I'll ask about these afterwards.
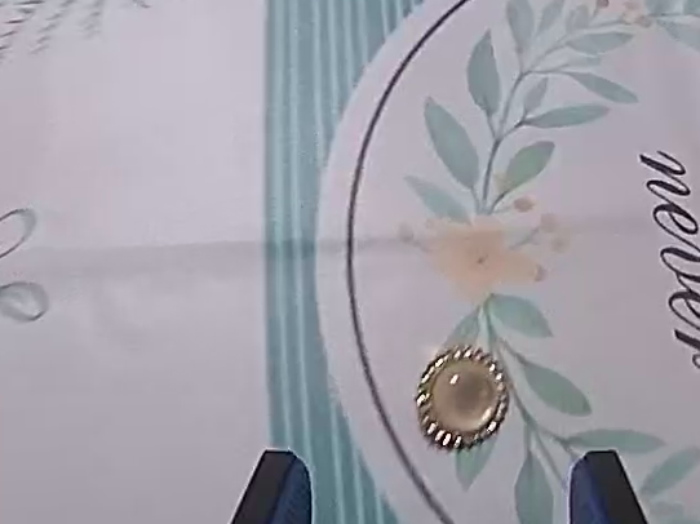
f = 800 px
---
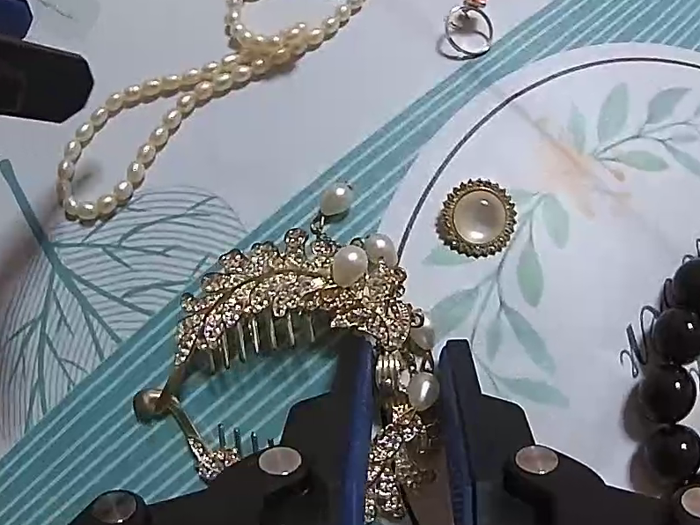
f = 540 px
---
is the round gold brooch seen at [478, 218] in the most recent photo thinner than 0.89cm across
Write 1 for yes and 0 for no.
0
